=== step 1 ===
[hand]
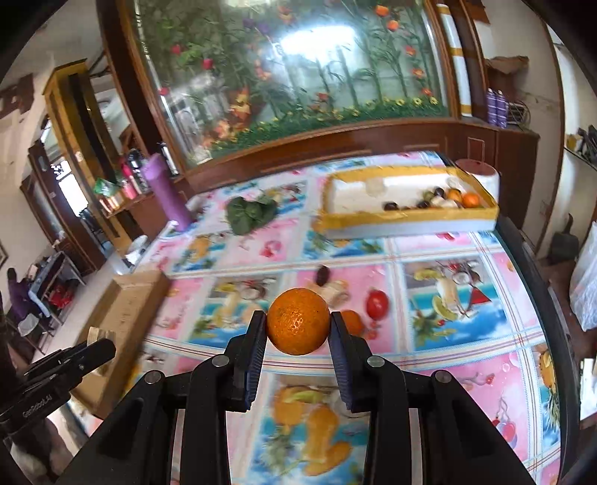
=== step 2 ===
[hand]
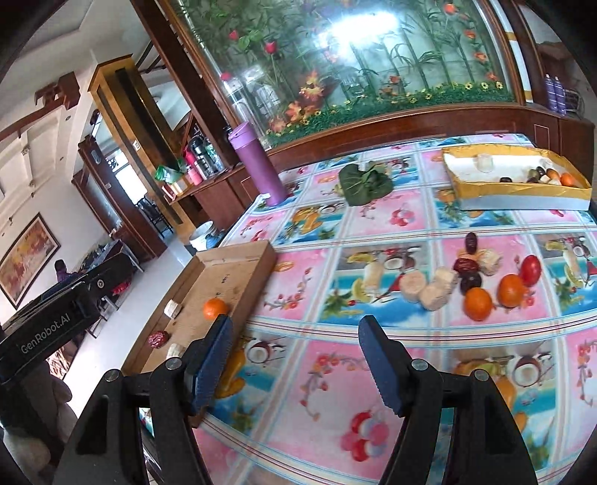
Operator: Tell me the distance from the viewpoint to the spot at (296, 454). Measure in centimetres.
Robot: 14.7
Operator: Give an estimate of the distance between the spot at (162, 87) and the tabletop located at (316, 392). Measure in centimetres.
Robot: 544.1
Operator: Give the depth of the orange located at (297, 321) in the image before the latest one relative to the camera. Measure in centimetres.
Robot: 10.9
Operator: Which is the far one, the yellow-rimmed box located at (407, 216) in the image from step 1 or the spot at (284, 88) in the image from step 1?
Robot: spot at (284, 88) in the image from step 1
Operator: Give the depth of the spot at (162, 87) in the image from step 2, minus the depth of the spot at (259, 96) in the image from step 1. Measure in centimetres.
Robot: 206.6
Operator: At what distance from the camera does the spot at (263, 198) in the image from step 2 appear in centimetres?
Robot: 57.9
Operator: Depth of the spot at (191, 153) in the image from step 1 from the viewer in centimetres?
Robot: 137.7
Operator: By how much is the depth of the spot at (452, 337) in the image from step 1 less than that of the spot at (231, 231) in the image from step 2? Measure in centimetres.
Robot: 36.7
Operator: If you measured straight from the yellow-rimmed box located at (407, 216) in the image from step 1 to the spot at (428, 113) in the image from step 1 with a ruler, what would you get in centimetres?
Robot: 116.6
